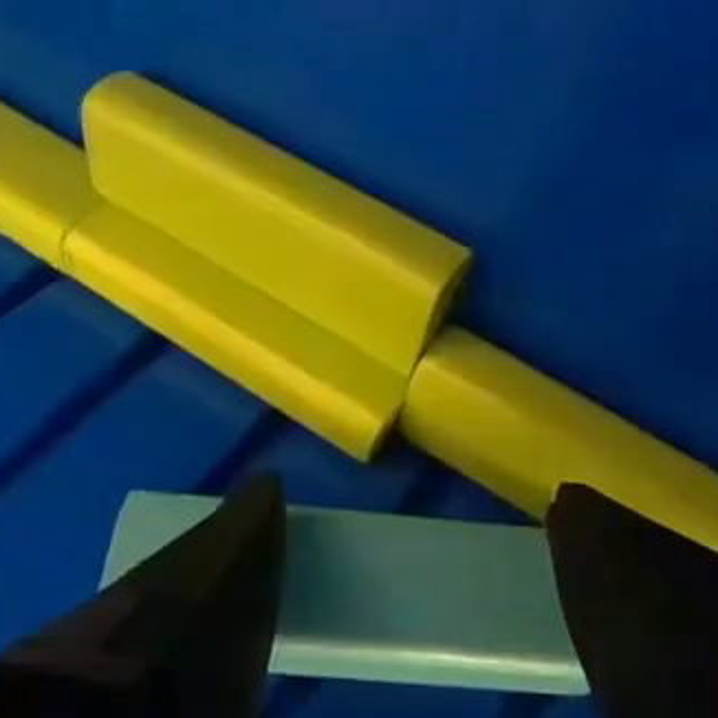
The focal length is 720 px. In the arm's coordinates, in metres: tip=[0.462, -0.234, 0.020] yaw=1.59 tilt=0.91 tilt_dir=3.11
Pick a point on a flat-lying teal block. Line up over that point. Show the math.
Flat-lying teal block: pixel (390, 595)
Spot straight below the gripper: (420, 533)
Offset right in the image ≈ -0.005 m
Offset up in the image ≈ -0.011 m
Image right, in the arm's axes = (cos(yaw), sin(yaw)) = (cos(1.59), sin(1.59)) = (-0.019, 1.000)
Image up, in the arm's axes = (-sin(yaw), cos(yaw)) = (-1.000, -0.019)
Move = offset right × image right + offset up × image up = -0.005 × (-0.019, 1.000) + (-0.011) × (-1.000, -0.019) = (0.011, -0.005) m
Goal = tip + move = (0.462, -0.234) + (0.011, -0.005) = (0.473, -0.239) m
Length of the move = √(0.011² + (-0.005)²) = 0.012 m
Lined up before moving (within 0.02 m)? 0.012 < 0.02, so yes
